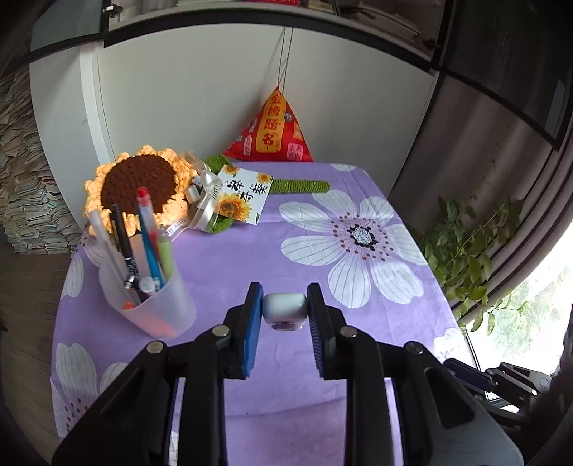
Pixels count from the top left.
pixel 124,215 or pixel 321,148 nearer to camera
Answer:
pixel 124,215
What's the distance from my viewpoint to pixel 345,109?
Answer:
roughly 57.5 centimetres
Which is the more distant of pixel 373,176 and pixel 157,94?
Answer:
pixel 373,176
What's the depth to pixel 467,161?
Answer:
roughly 52.5 centimetres
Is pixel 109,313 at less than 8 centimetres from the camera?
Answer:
no
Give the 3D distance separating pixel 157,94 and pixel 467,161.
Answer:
roughly 96.1 centimetres
